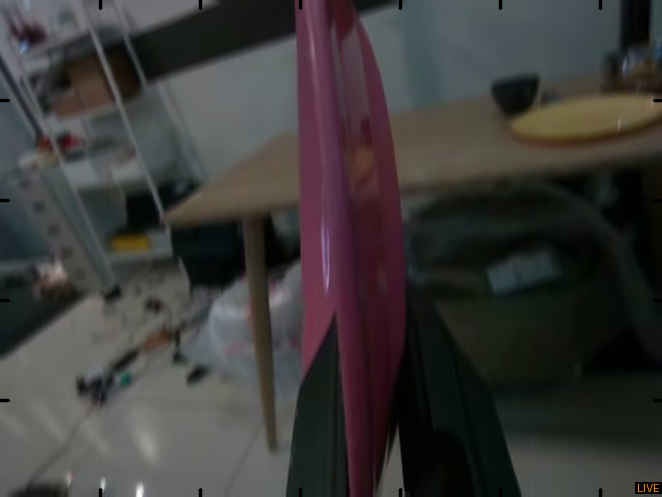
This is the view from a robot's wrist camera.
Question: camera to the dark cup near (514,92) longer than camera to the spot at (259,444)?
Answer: nope

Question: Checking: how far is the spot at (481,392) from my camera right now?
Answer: 7.1 cm

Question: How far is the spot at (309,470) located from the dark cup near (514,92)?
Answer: 88.2 cm

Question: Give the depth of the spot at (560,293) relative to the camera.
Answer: 81.0 cm

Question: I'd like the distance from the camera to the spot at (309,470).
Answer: 6.2 cm

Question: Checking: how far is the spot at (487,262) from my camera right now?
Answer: 85.4 cm

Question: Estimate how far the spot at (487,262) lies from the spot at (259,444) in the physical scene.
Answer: 71.3 cm

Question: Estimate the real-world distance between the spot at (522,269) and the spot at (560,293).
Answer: 8.2 cm

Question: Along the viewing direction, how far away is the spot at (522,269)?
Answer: 82.3 cm

